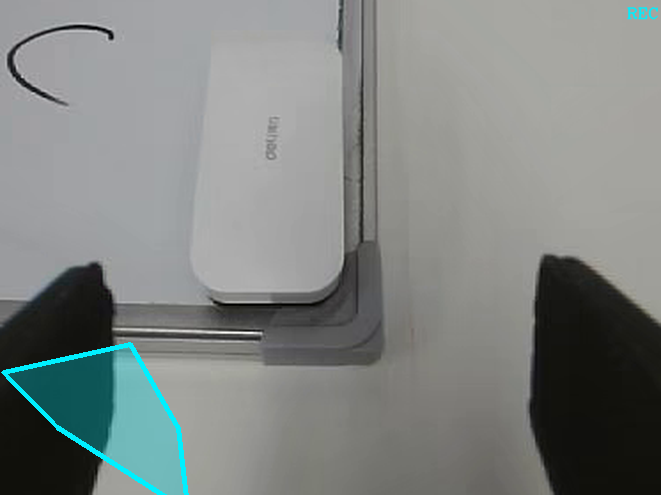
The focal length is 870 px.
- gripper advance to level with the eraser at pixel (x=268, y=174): 23.1 cm
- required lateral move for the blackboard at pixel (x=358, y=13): Right
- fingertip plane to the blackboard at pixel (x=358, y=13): 34.2 cm
